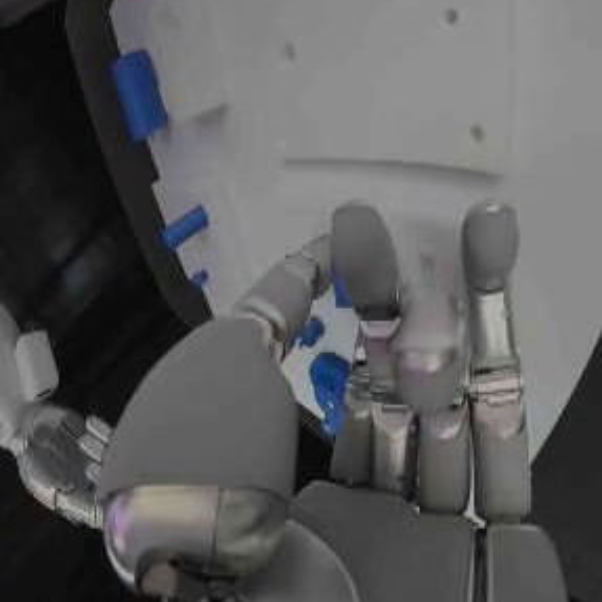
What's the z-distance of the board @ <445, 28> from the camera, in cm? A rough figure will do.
7
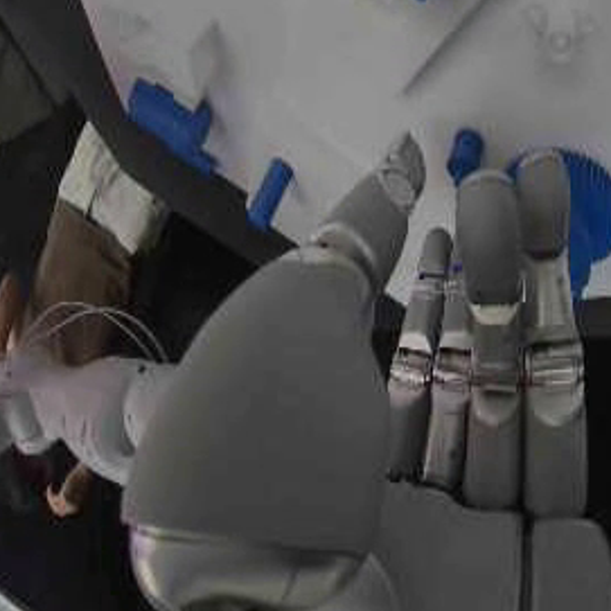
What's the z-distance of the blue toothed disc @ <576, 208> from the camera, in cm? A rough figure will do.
9
